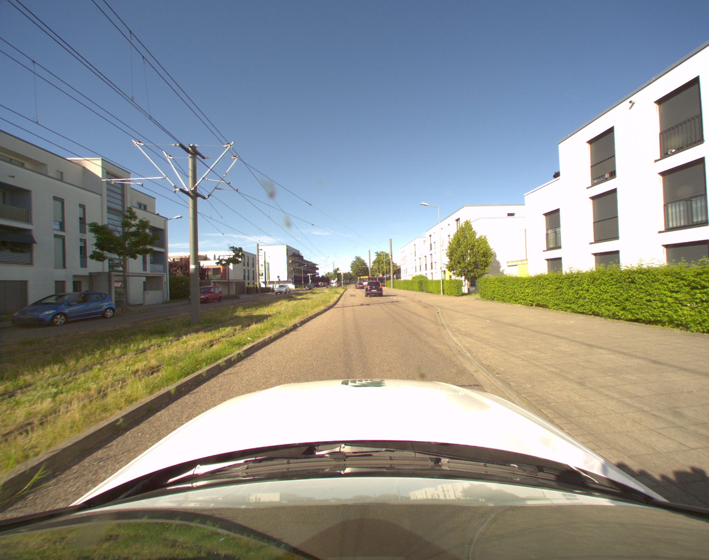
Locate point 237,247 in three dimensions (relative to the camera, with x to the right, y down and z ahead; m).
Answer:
(-14.87, -3.68, 32.42)

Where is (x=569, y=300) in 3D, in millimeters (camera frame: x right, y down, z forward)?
(7861, 808, 9953)

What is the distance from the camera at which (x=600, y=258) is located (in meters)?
13.3

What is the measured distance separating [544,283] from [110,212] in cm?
3447

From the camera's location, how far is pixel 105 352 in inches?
243

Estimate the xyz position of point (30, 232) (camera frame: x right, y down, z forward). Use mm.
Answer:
(-22710, -3115, 18315)

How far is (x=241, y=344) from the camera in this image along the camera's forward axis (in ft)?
21.3

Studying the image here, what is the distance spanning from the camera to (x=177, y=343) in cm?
720

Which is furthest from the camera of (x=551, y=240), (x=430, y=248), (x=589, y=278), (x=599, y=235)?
(x=430, y=248)

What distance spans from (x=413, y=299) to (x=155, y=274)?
2869 centimetres

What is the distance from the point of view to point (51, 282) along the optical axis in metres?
19.4

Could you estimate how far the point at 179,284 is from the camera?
34248 mm

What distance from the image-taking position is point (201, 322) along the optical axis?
1082 cm

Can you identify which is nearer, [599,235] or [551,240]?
[599,235]

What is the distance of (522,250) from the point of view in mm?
24843

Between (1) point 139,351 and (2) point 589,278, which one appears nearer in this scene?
(1) point 139,351

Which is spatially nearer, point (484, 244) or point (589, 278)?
point (589, 278)

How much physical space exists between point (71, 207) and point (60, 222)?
154 centimetres

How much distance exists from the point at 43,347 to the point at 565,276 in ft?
54.4

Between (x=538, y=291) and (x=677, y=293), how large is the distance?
5646mm

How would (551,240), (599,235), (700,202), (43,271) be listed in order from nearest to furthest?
(700,202) → (599,235) → (551,240) → (43,271)

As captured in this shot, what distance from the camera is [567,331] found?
6.54 m

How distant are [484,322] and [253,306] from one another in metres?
15.2
